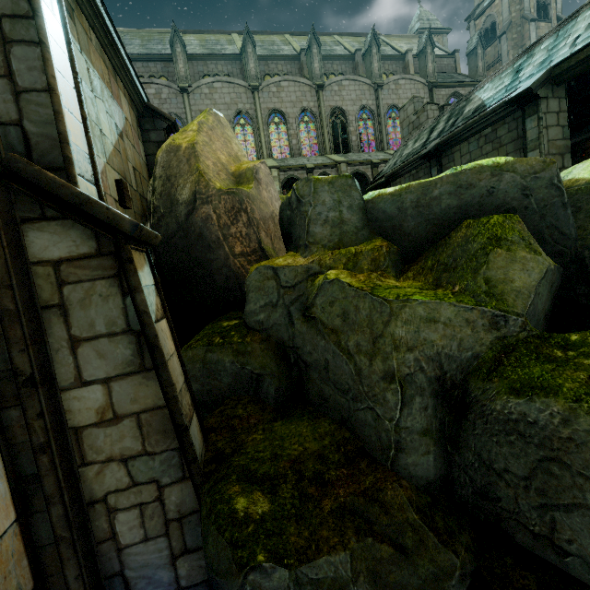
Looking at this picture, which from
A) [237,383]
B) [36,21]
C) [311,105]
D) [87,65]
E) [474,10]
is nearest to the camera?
[36,21]

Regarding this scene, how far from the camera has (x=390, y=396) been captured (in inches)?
102

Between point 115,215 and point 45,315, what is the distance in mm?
989

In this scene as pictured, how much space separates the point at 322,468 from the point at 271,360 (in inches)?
66.2

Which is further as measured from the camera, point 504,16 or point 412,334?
point 504,16

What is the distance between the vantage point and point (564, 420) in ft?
6.48

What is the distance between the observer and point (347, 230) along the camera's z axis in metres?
4.14

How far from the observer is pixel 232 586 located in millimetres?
1998

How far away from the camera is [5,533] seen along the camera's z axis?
212 centimetres

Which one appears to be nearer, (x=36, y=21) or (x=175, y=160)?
(x=36, y=21)

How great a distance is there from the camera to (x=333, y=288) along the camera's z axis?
338 centimetres

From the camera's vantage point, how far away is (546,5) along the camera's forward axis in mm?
30281

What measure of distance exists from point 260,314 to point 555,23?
4721cm

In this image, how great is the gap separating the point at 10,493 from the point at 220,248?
4.05m

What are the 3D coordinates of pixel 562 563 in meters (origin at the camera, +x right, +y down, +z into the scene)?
(1.92, 1.93, 2.12)

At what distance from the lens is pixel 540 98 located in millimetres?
7605

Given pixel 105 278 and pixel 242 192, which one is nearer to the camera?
pixel 105 278

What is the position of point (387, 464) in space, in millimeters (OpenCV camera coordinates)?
(822, 1501, 2617)

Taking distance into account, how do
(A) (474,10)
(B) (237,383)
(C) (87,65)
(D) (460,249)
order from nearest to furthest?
(D) (460,249) → (B) (237,383) → (C) (87,65) → (A) (474,10)

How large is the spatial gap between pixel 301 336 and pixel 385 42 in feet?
148

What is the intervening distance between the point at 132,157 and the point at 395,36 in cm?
4526

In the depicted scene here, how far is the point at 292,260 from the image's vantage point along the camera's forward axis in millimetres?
4277

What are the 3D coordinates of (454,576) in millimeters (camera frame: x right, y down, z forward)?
(1167, 2066, 2164)
